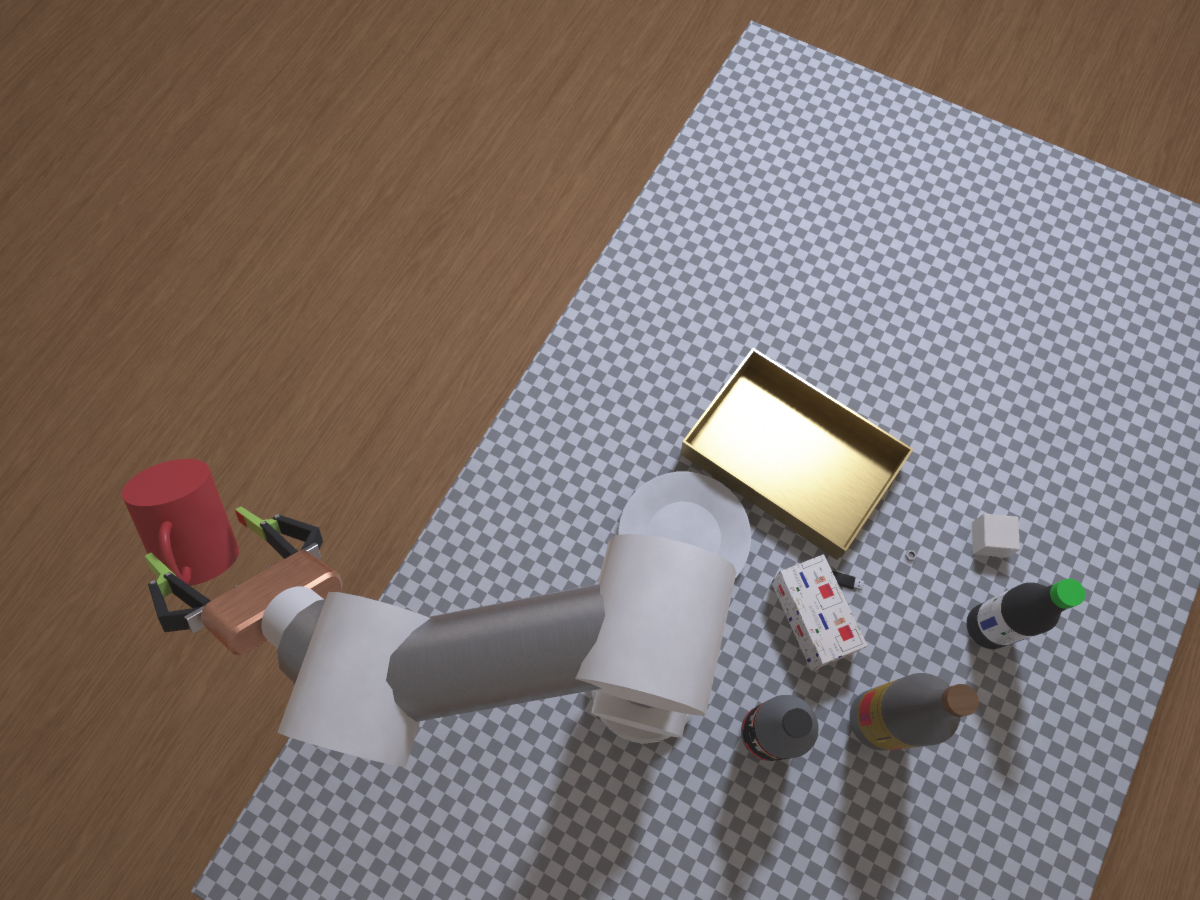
how about the bottle at (1022, 612), is it farther than 200 centimetres from the camera
True or false?
False
How much distance separates the camera from the box at (818, 612)?
About 114.3 centimetres
depth of the mug at (182, 519)
About 90.3 centimetres
